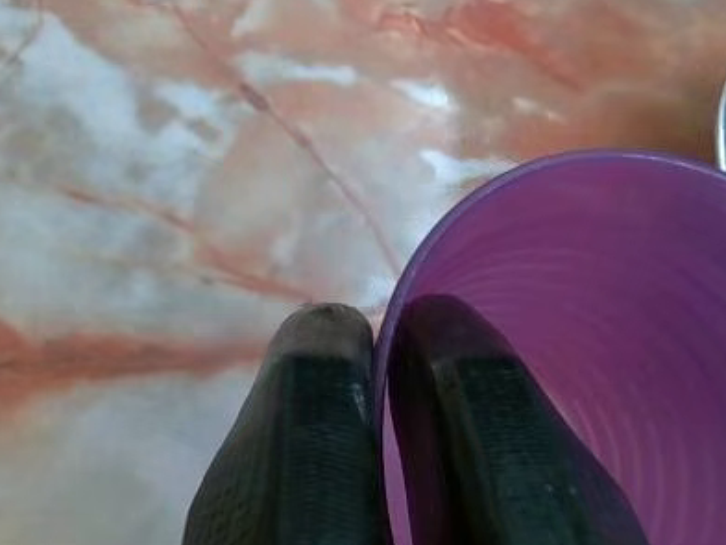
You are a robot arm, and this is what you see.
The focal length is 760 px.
Input: How far away from the viewer does point (667,189) sit? No need to be exact. Reply in plain English.
Output: In camera coordinates, point (667,189) has a depth of 4 inches.
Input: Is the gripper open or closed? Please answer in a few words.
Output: Nearly closed, around a rim.
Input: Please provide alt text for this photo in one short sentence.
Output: Two dark gripper fingers straddle the rim of a purple cup on a marbled surface.
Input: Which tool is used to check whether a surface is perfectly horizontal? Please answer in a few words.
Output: A spirit level.
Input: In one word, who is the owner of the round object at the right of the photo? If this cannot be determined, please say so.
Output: Unknown
Input: How much distance separates the camera from the point at (664,409)? No need to be exact. Reply in plain English.
Output: Relative to the camera, the point at (664,409) sits at a depth of 5 inches.
Input: Please compute the straight-line distance between the point at (664,409) and point (87,213). No need to be exact. Reply in plain English.
Output: The 3D distance between the point at (664,409) and point (87,213) comes to 6 inches.
Input: Quick check: how far is point (100,475) from point (667,189)? No need to be exact. Reply in plain English.
Output: The Euclidean distance from point (100,475) to point (667,189) measures 5 inches.
